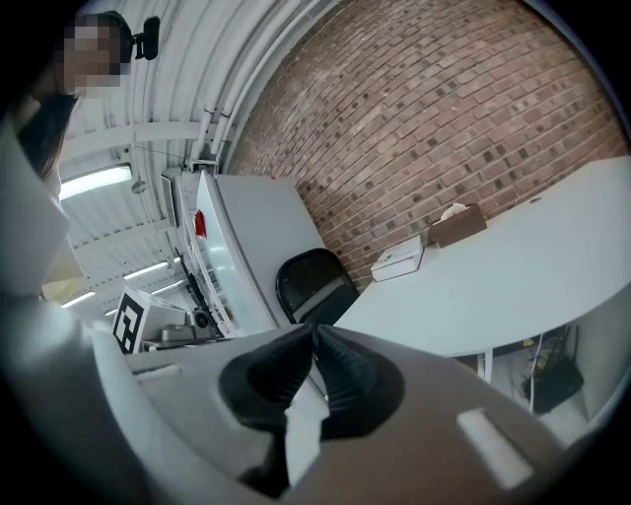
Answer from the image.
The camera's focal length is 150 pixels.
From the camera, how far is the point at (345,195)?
About 82.3 centimeters

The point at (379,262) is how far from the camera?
About 57.3 centimeters

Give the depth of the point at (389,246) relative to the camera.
About 74.6 centimeters

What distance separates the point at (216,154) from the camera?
About 136.7 centimeters

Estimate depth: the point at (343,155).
About 75.2 centimeters

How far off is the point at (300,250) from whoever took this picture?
About 76.7 centimeters

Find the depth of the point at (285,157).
About 102.1 centimeters

